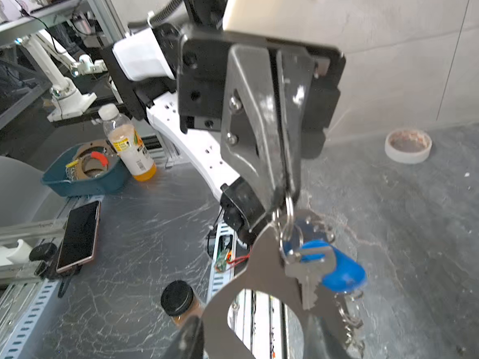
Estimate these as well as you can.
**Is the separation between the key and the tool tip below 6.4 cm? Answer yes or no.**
yes

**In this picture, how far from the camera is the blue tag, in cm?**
12.4 cm

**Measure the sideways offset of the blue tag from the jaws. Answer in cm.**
4.2 cm right

